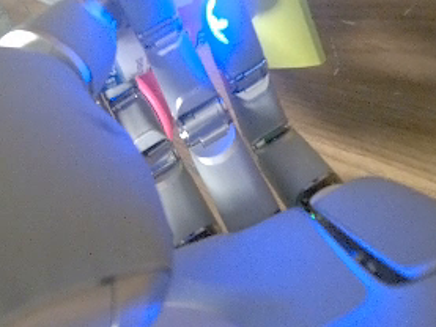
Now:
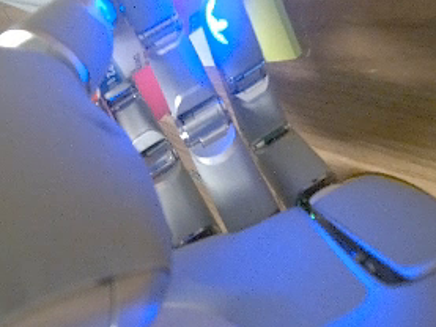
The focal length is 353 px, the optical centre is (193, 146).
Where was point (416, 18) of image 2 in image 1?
out of view
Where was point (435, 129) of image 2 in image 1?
out of view
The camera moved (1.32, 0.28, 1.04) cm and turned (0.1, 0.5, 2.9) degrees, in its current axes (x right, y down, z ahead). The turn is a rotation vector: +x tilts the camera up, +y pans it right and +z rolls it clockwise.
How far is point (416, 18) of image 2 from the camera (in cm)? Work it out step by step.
Match in image 1: out of view, so can't triangulate
Estimated depth ≈ 11.7 cm
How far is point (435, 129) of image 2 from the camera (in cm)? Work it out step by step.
Match in image 1: out of view, so can't triangulate
Estimated depth ≈ 13.7 cm
